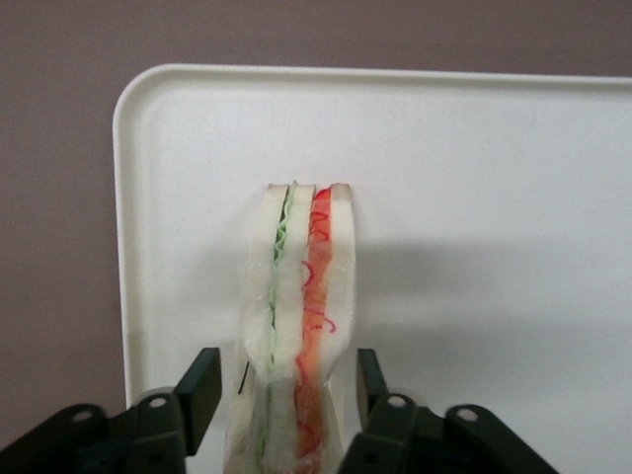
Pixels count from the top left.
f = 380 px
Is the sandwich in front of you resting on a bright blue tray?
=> No, the tray under the sandwich is white, not blue.
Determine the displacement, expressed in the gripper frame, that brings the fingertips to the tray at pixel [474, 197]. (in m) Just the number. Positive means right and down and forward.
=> 0.103, -0.068, 0.071
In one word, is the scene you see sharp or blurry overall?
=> Blurry
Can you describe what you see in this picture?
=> A sandwich with green and reddish-orange fillings lies on a white tray between my black gripper fingers, with a brownish surface around the tray.
